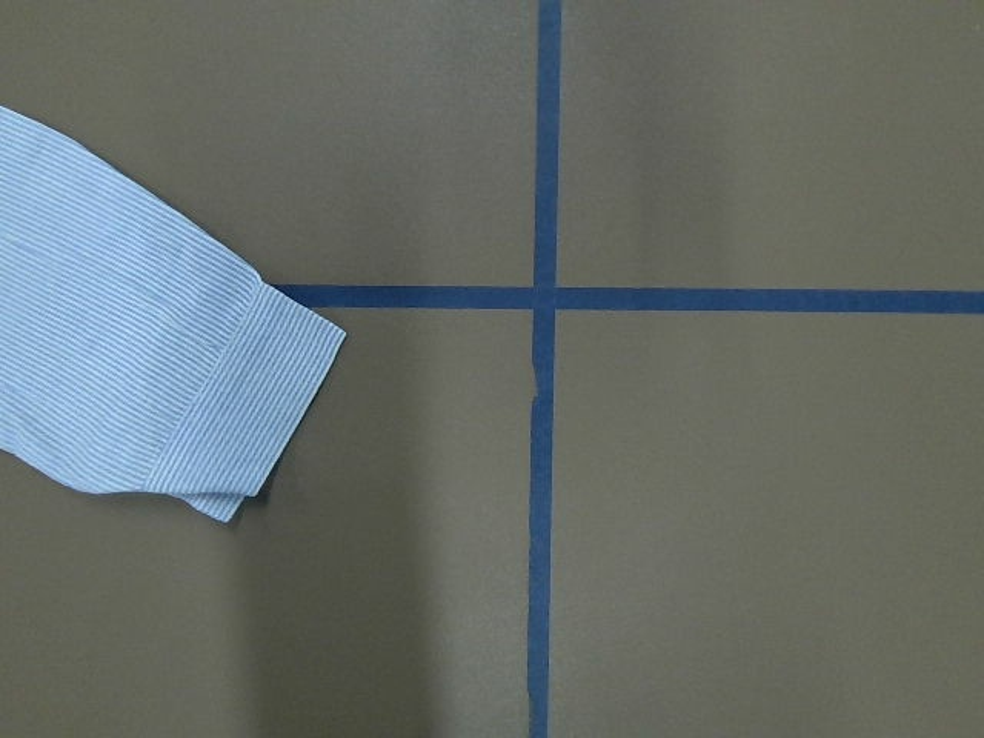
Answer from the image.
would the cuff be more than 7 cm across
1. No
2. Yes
1. No
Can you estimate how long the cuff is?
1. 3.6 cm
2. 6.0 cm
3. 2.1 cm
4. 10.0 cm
4. 10.0 cm
